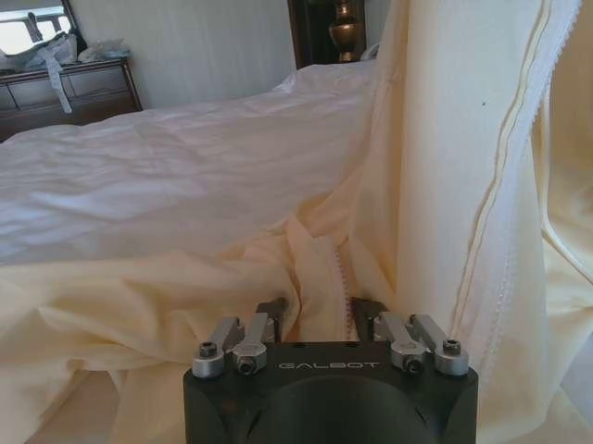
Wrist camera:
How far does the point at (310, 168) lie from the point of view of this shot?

approx. 0.54 metres

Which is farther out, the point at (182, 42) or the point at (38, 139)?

the point at (182, 42)

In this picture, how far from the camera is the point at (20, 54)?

approx. 2.42 metres

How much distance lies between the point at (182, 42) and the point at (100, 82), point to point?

approx. 0.90 metres

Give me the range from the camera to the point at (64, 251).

approx. 0.39 metres

